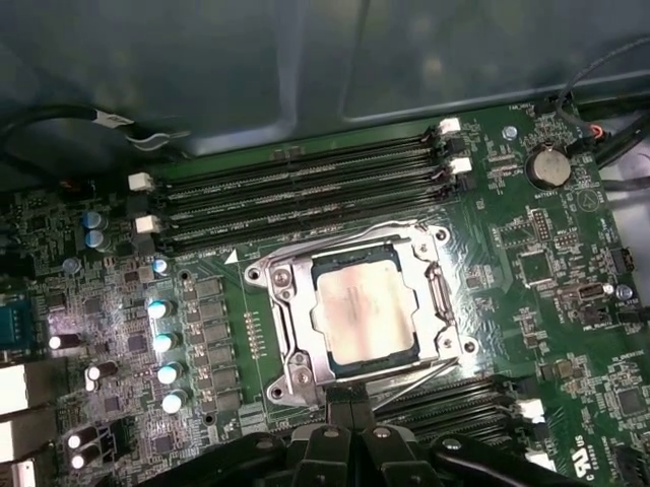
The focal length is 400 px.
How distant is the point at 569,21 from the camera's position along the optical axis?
0.516 feet

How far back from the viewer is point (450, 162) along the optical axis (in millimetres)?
191

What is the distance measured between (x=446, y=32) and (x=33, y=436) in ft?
0.73

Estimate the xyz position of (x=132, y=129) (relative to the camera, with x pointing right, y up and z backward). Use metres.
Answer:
(-0.080, 0.050, -0.167)

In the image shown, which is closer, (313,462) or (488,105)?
(313,462)

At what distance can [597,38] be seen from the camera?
17.4cm

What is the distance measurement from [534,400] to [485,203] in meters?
0.10

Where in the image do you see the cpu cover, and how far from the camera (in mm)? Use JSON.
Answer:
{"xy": [358, 303], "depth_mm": 186}

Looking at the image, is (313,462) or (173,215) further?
(173,215)

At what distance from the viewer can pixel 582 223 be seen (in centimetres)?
21.0

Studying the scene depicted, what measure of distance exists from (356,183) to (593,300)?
13.4 cm

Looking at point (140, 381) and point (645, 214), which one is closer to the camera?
point (140, 381)

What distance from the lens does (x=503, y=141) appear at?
21.4 cm

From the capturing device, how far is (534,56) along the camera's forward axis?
177mm

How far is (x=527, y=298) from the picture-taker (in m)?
0.20

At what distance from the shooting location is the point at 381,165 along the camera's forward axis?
202mm

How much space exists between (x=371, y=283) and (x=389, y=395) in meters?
0.05

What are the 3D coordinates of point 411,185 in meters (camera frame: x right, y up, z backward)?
(0.044, 0.031, -0.201)
